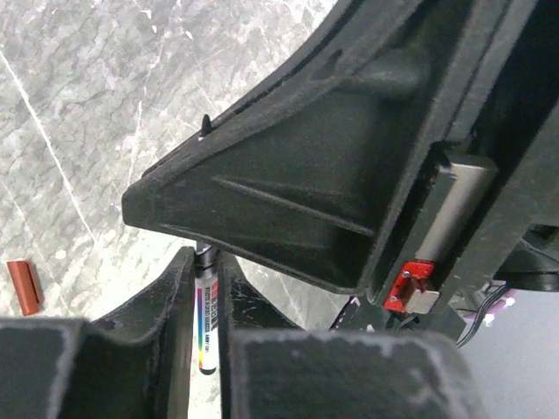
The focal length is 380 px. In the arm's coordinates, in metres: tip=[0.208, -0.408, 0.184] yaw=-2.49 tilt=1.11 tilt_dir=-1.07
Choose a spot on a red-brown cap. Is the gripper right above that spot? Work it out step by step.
Red-brown cap: at (24, 286)
Where the gripper would land: (209, 256)
Error right in the picture ≈ -0.097 m
Error up in the picture ≈ -0.014 m
Picture right, in the arm's axes = (cos(yaw), sin(yaw)) = (cos(-2.49), sin(-2.49)) = (-0.795, -0.606)
Picture up, in the arm's axes = (-sin(yaw), cos(yaw)) = (0.606, -0.795)
Move = error right * picture right + error up * picture up = -0.097 * (-0.795, -0.606) + (-0.014) * (0.606, -0.795) = (0.069, 0.070) m
New position = tip + move = (0.208, -0.408) + (0.069, 0.070) = (0.277, -0.338) m
Length of the move = sqrt(0.069^2 + 0.070^2) = 0.098 m
Lined up (within 0.02 m)? 0.098 >= 0.02, so no
